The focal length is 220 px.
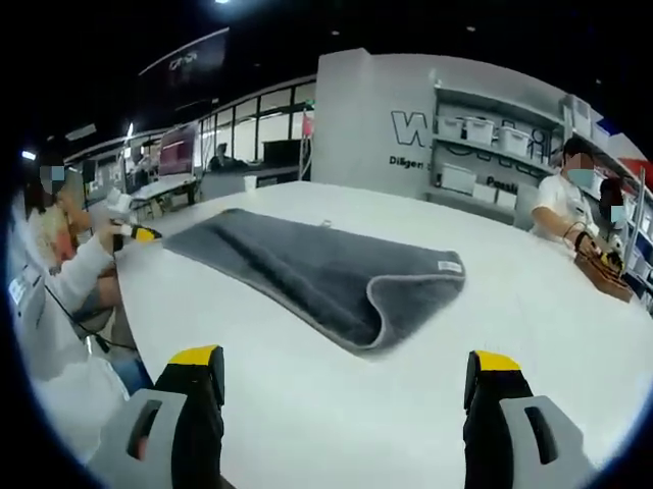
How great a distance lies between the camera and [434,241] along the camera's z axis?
1.776 ft

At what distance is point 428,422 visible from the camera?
0.142 metres

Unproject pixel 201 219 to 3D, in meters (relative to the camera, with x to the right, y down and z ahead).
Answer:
(-0.460, -0.115, 0.619)

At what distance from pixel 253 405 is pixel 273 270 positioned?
23.3cm

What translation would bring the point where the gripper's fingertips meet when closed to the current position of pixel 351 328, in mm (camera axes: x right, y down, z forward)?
(5, 37, 125)

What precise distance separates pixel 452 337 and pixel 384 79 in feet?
10.234

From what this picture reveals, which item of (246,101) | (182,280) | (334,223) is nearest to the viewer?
(182,280)

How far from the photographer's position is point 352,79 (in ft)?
7.472

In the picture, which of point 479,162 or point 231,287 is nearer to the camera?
point 231,287

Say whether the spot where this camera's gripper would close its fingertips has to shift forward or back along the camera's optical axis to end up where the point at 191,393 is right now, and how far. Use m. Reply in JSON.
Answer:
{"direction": "back", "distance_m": 0.068}

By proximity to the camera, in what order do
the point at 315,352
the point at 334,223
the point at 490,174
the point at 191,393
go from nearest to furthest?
1. the point at 191,393
2. the point at 315,352
3. the point at 334,223
4. the point at 490,174

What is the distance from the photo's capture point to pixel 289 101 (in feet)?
11.175

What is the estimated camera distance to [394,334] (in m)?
0.247

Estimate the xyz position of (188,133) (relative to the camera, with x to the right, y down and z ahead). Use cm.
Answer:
(-61.1, -49.0, 62.2)

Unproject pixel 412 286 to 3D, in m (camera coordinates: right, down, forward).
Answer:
(0.120, 0.054, 0.330)

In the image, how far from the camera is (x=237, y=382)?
173 millimetres

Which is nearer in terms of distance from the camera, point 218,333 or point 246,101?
point 218,333

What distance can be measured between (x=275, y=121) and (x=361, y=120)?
2208 millimetres

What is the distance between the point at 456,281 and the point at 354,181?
281.5cm

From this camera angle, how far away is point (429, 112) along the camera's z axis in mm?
2110

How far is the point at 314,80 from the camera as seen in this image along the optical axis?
3006 mm

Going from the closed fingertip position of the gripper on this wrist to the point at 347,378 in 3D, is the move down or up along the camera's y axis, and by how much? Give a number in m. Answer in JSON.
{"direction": "down", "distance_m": 0.072}

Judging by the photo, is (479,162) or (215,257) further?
(479,162)

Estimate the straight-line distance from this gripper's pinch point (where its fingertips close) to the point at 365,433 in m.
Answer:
0.102

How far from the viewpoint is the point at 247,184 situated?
3.304 ft

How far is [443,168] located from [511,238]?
1651 millimetres

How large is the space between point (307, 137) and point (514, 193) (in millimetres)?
2853
